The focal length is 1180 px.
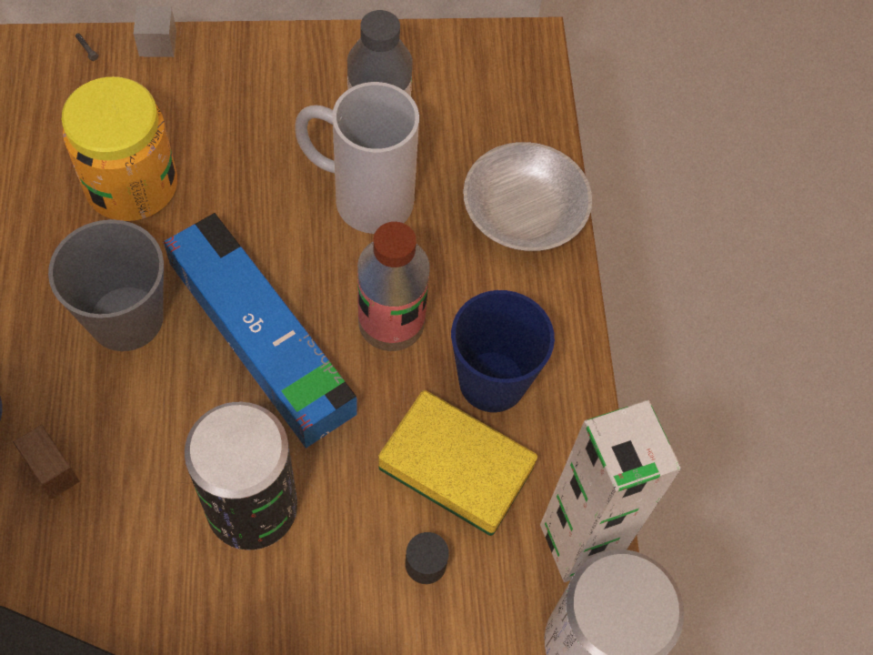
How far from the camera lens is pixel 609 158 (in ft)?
6.31

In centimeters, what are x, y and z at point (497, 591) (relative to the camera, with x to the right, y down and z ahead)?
(4.4, 18.9, 84.4)

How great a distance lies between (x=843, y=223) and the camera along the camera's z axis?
1891 mm

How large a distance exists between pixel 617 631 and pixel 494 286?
1.071 feet

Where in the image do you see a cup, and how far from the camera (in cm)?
[111,282], 92.6 cm

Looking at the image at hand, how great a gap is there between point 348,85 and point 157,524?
1.221ft

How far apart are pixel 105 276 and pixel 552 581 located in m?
0.41

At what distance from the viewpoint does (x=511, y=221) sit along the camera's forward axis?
982 mm

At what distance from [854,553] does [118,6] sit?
46.87 inches

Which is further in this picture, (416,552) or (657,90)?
(657,90)

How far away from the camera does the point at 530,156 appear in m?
1.00

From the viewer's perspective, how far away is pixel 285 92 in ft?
3.40

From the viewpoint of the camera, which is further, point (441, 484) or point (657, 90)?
point (657, 90)

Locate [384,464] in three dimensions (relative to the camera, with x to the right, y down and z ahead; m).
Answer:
(-0.038, 0.100, 0.864)

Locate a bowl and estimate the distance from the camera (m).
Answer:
[527,196], 0.994 m

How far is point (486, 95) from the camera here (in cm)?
104.5

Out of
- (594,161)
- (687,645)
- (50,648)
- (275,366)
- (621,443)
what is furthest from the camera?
(594,161)

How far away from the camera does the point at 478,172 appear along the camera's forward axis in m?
0.98

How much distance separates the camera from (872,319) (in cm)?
181.3
